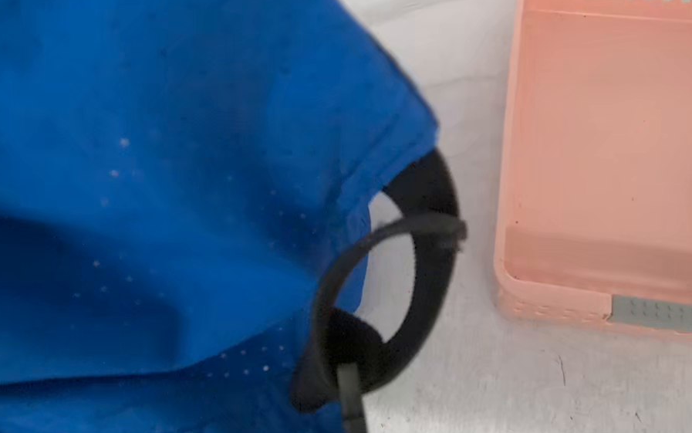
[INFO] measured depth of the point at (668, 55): 40.9 centimeters
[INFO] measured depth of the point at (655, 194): 36.1 centimeters
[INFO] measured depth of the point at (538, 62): 43.0 centimeters
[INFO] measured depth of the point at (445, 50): 45.4 centimeters
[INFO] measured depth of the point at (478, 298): 35.7 centimeters
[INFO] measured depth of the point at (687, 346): 31.6 centimeters
